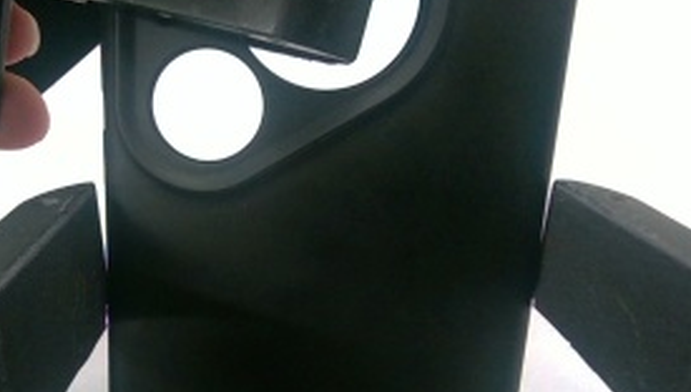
Tell me how far into the scene the surface at (131, 154) sits, measured from the camera.
1) 81mm
2) 49mm

1

For this image, determine the depth of the case @ (330, 337).
1) 86mm
2) 128mm

1

camera to the surface at (250, 292) distance pls
1) 84mm
2) 166mm

1

Depth to the surface at (182, 197), please.
1) 186mm
2) 81mm
3) 123mm
4) 54mm

2

Give me the depth of the surface at (59, 174).
1) 581mm
2) 1807mm
3) 1025mm
4) 330mm

4

